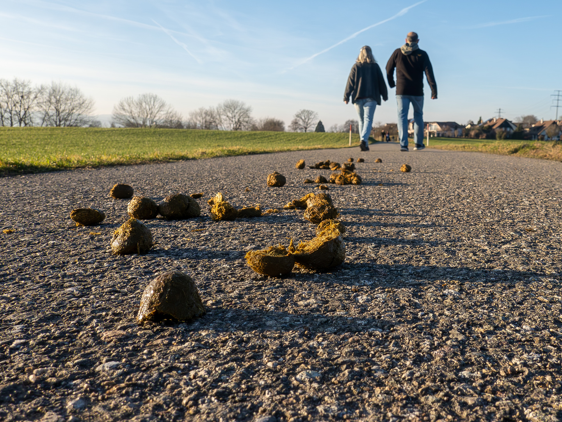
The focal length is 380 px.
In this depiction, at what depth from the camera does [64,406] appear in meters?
1.04

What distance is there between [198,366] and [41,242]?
200 centimetres

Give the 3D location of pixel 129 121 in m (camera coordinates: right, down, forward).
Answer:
(-31.50, -18.59, 78.06)

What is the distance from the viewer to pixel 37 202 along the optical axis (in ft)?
13.4

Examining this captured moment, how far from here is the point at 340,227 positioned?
9.10 ft

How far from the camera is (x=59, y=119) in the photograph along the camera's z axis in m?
69.2

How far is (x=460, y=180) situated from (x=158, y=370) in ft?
19.6

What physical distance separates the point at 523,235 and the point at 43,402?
3103 mm

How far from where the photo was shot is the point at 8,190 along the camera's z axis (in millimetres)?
4826

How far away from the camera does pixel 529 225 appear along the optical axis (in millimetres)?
3209

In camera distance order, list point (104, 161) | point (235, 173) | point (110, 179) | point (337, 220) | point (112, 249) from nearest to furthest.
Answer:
point (112, 249) < point (337, 220) < point (110, 179) < point (235, 173) < point (104, 161)

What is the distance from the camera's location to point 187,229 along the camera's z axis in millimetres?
3055

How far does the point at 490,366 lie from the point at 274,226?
6.77 feet

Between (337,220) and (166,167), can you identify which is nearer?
(337,220)

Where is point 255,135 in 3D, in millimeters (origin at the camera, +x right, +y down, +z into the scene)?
(-3293, -9561, 47886)

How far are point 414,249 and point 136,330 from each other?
182cm

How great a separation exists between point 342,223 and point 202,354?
2146 mm

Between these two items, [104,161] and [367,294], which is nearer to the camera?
[367,294]

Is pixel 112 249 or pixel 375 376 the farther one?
pixel 112 249

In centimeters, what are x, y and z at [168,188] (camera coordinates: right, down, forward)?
(-160, -33, 538)

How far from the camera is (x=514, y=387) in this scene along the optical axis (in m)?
1.18

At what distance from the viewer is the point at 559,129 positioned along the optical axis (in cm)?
7949

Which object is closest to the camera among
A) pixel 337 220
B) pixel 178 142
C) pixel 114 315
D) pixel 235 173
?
pixel 114 315
